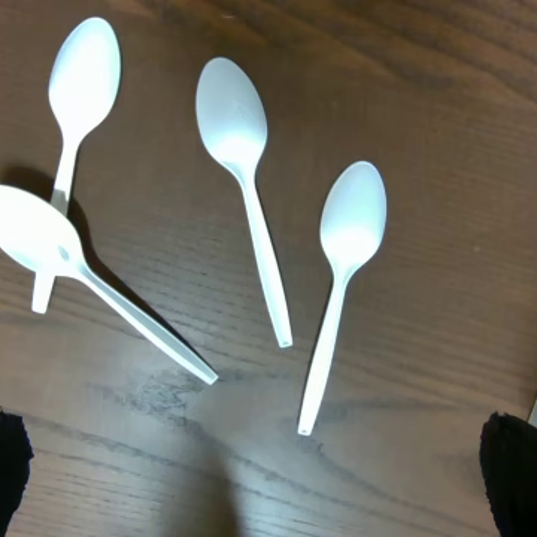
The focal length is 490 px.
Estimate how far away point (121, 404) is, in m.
0.299
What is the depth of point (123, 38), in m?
0.263
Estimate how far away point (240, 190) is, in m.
0.277
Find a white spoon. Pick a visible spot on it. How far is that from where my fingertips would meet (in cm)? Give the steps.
Where the fingertips would meet: at (244, 441), depth ≈ 9.5 cm
White spoon: at (231, 117), depth ≈ 26.6 cm
Forward = object depth - fingertip depth = 26.6 - 9.5 = 17.1 cm
Right of the fingertips ≈ -0.9 cm
Down from the fingertips ≈ -11.7 cm
Straight-line distance = √(forward² + right² + down²) = √(17.1² + (-0.9)² + (-11.7)²) = 20.7 cm
